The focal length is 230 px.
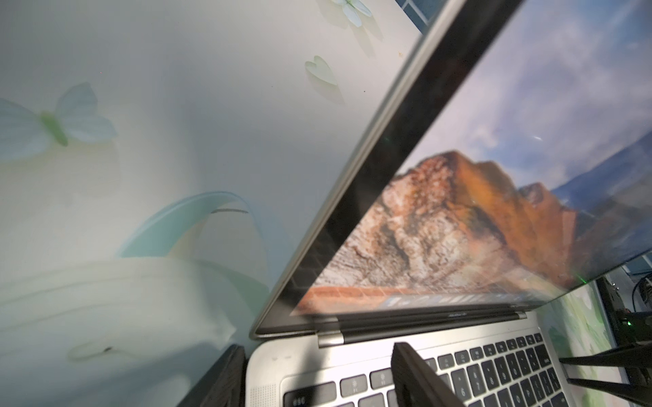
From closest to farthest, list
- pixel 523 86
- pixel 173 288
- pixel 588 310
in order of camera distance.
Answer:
pixel 523 86, pixel 173 288, pixel 588 310

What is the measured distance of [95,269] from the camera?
8.4cm

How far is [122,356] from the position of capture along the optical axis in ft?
0.262

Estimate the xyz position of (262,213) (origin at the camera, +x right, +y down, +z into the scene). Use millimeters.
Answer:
(-31, -2, 127)

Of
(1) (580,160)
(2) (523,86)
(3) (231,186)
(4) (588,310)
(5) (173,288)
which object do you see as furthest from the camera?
(4) (588,310)

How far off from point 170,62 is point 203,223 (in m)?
0.095

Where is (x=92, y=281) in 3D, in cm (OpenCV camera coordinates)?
(-8.2, 2.1, 8.3)

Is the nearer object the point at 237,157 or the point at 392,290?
the point at 392,290

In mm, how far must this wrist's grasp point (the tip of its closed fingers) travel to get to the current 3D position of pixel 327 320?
14

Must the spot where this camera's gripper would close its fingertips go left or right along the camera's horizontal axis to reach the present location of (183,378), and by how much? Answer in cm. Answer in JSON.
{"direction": "left", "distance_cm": 5.1}

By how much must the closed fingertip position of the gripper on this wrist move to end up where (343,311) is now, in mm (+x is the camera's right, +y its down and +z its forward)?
(11, -10, 10)

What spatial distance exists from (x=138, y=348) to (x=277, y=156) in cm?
11.0

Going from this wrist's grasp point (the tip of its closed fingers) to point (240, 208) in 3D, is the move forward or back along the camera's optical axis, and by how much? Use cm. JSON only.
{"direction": "forward", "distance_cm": 2.6}

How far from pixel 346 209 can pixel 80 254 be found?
0.099 meters

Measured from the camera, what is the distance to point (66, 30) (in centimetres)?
11.1

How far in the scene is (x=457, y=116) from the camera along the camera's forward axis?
5.1cm

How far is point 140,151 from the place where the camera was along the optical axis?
0.107 meters

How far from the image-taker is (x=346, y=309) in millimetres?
103

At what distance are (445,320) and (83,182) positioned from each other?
0.211 meters

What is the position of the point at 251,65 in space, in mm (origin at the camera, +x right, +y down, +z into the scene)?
(-49, -104, 165)

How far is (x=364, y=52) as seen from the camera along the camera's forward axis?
0.867 ft

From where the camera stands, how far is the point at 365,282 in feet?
0.297

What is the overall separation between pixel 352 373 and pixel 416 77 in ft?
0.391

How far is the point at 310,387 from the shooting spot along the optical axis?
4.00 inches

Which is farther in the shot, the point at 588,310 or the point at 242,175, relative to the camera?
the point at 588,310

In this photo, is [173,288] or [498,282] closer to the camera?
[173,288]

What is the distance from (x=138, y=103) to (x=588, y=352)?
0.485 m
